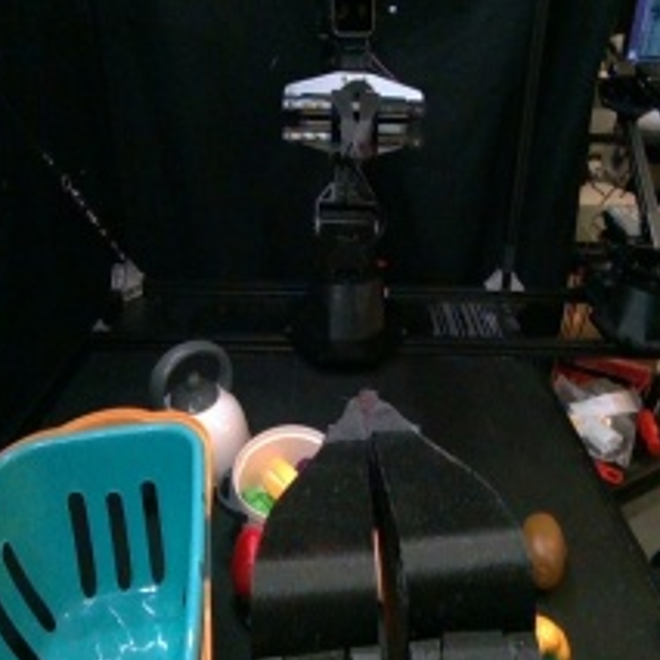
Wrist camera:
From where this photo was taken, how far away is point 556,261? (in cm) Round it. 91
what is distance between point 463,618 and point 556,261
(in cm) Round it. 94
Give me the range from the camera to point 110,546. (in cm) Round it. 44
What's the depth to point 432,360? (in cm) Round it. 76
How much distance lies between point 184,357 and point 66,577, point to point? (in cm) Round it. 19
